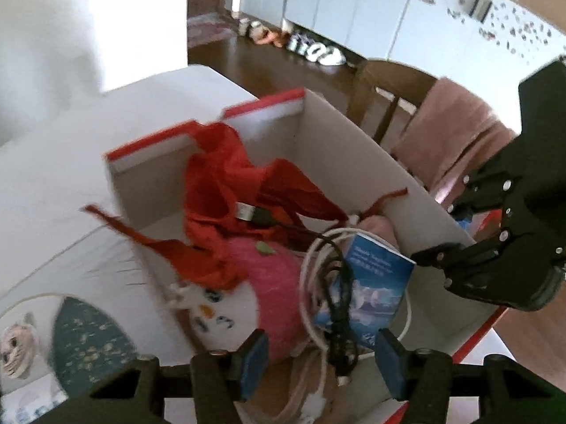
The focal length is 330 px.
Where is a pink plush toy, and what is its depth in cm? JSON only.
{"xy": [223, 318], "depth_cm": 20.3}
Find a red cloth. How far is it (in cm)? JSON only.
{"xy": [220, 175], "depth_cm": 23.3}
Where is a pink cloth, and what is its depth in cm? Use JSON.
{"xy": [456, 132], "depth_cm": 52.6}
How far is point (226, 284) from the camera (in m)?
0.196
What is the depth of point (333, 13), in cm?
171.4
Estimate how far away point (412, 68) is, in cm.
56.0
